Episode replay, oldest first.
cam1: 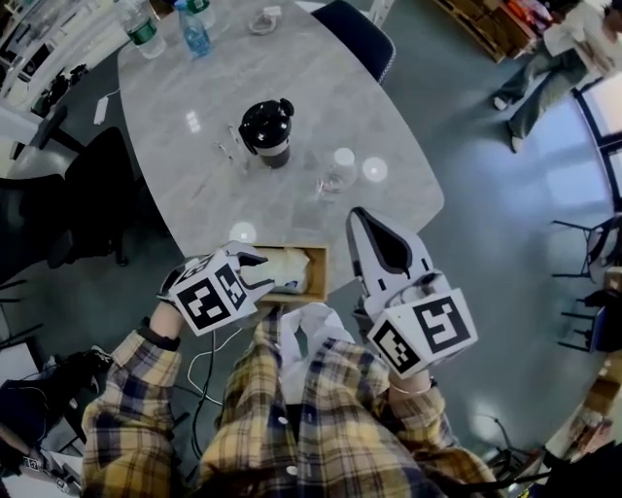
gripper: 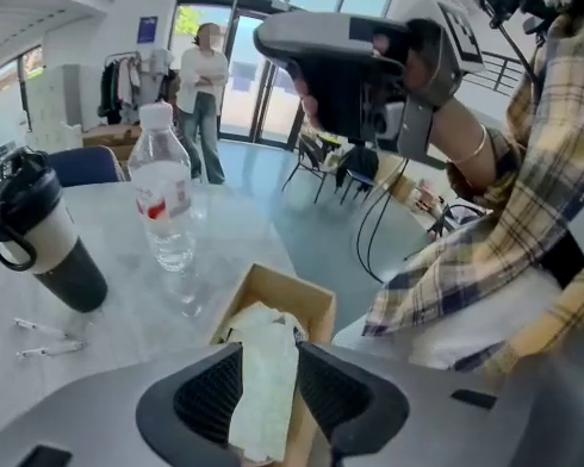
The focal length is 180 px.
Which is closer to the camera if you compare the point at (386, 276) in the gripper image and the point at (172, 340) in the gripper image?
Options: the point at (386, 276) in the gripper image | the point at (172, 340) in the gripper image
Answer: the point at (172, 340) in the gripper image
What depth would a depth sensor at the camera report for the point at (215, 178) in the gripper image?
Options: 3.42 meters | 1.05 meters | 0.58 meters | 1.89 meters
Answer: 1.89 meters
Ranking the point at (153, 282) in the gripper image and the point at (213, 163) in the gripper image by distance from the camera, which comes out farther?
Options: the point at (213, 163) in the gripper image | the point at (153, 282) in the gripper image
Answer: the point at (213, 163) in the gripper image
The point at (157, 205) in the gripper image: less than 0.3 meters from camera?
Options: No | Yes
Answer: Yes
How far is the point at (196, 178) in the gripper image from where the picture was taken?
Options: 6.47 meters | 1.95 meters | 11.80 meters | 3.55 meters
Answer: 1.95 meters
